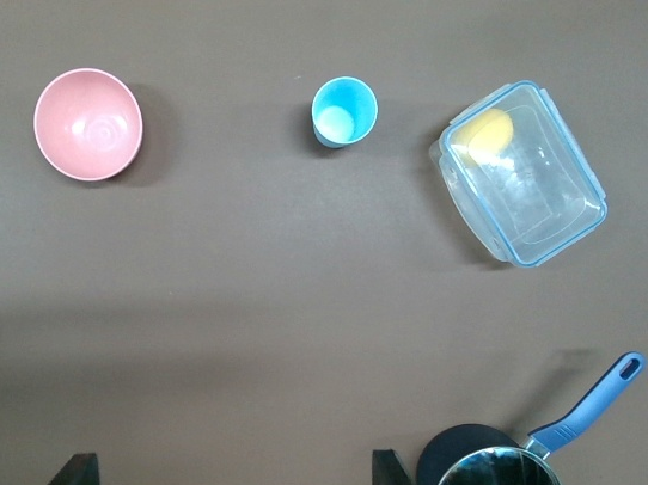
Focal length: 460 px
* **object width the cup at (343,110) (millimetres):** 83
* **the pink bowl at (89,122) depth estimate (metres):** 0.602
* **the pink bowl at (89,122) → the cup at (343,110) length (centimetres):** 33.4
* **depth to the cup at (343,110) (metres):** 0.604
